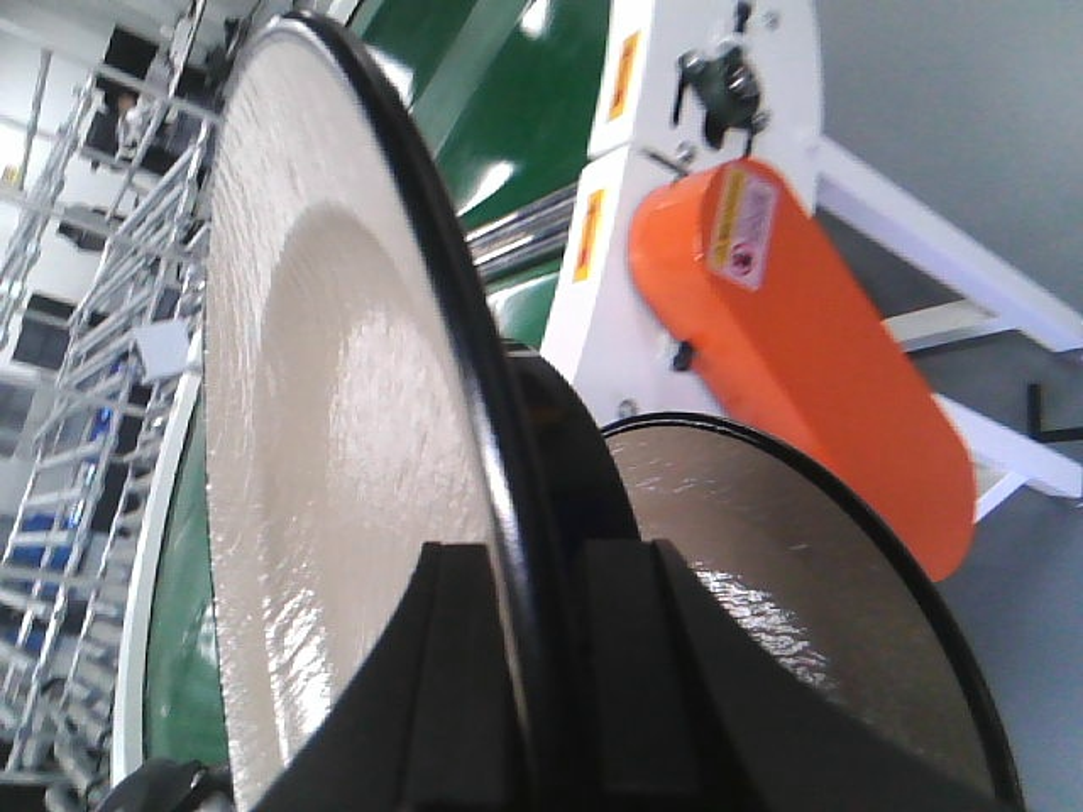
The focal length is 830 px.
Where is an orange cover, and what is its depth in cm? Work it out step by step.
Pixel: (796, 339)
Edge pixels: (674, 182), (951, 572)
Span in the image = sqrt((951 - 674)^2 + (572 - 182)^2) = 478 px
Real span: about 35.3 cm
Depth = focal length * real span / span in the image = 830 * 35.3 / 478 = 61.3 cm
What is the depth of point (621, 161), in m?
0.63
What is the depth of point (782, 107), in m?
0.76
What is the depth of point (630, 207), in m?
0.62
